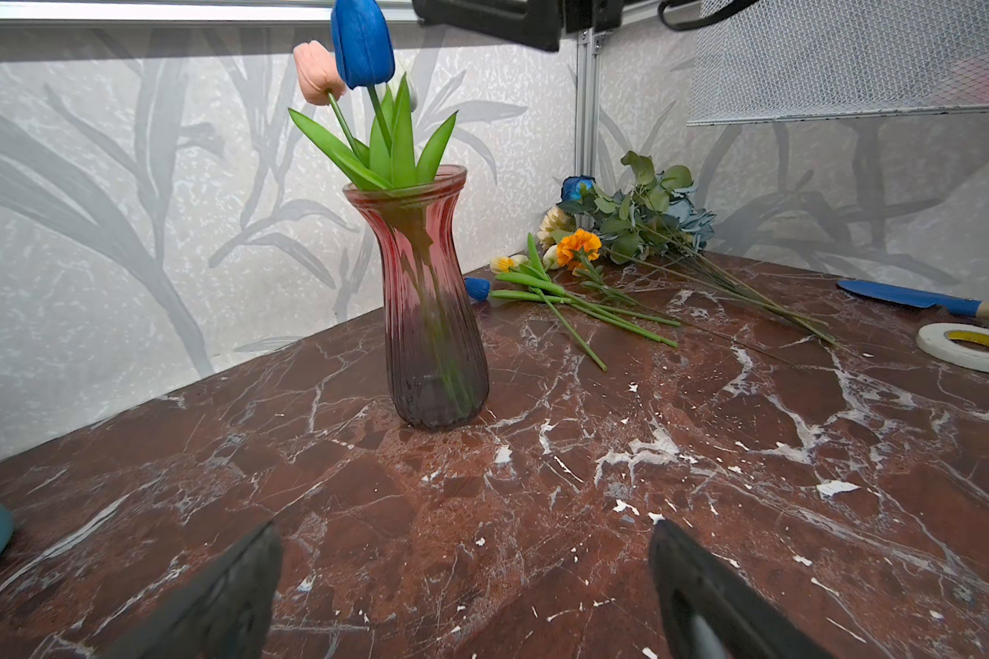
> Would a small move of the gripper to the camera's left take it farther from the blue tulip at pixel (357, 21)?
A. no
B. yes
A.
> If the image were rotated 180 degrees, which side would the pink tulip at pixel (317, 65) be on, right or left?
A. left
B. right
B.
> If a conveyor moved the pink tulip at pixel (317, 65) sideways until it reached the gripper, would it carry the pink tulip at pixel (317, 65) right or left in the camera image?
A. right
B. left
A.
